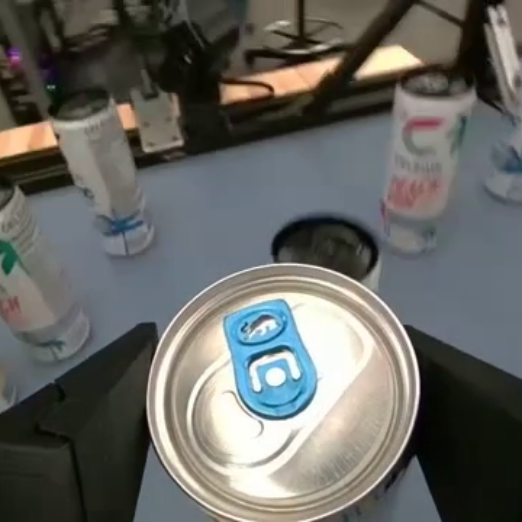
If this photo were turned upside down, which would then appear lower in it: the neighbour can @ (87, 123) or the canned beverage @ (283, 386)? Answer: the neighbour can
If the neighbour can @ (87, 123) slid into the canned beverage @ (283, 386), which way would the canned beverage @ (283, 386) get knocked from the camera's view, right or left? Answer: right
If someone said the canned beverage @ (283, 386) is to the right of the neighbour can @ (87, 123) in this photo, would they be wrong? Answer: no
